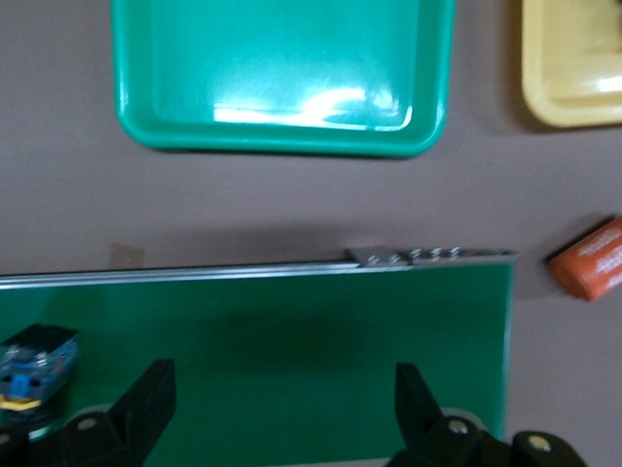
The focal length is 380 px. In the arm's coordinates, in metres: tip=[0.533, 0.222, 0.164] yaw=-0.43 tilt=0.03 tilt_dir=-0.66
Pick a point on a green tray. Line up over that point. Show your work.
Green tray: pixel (321, 77)
Going straight down, the gripper lands at: (292, 303)
Gap right in the image ~ 0.026 m
Gap up in the image ~ 0.169 m
Image right, in the arm's axes = (cos(yaw), sin(yaw)) = (cos(-0.43), sin(-0.43)) = (0.909, -0.417)
Image up, in the arm's axes = (-sin(yaw), cos(yaw)) = (0.417, 0.909)
Move = gap right * image right + gap up * image up = 0.026 * (0.909, -0.417) + 0.169 * (0.417, 0.909) = (0.094, 0.143) m
New position = tip + move = (0.533, 0.222) + (0.094, 0.143) = (0.627, 0.365) m
Length of the move = sqrt(0.094**2 + 0.143**2) = 0.171 m
Lined up before moving (within 0.02 m)? 0.171 >= 0.02, so no
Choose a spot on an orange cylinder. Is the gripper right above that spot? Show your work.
Orange cylinder: pixel (588, 269)
Going straight down, the gripper lands at: (292, 303)
Gap right in the image ~ 0.244 m
Gap up in the image ~ 0.010 m
Image right, in the arm's axes = (cos(yaw), sin(yaw)) = (cos(-0.43), sin(-0.43)) = (0.909, -0.417)
Image up, in the arm's axes = (-sin(yaw), cos(yaw)) = (0.417, 0.909)
Move = gap right * image right + gap up * image up = 0.244 * (0.909, -0.417) + 0.010 * (0.417, 0.909) = (0.226, -0.093) m
New position = tip + move = (0.533, 0.222) + (0.226, -0.093) = (0.759, 0.129) m
Length of the move = sqrt(0.226**2 + (-0.093)**2) = 0.244 m
Lined up (within 0.02 m)? 0.244 >= 0.02, so no
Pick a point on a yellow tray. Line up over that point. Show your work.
Yellow tray: pixel (570, 36)
Going straight down, the gripper lands at: (292, 303)
Gap right in the image ~ 0.231 m
Gap up in the image ~ 0.201 m
Image right, in the arm's axes = (cos(yaw), sin(yaw)) = (cos(-0.43), sin(-0.43)) = (0.909, -0.417)
Image up, in the arm's axes = (-sin(yaw), cos(yaw)) = (0.417, 0.909)
Move = gap right * image right + gap up * image up = 0.231 * (0.909, -0.417) + 0.201 * (0.417, 0.909) = (0.294, 0.086) m
New position = tip + move = (0.533, 0.222) + (0.294, 0.086) = (0.827, 0.308) m
Length of the move = sqrt(0.294**2 + 0.086**2) = 0.306 m
Lined up before moving (within 0.02 m)? 0.306 >= 0.02, so no
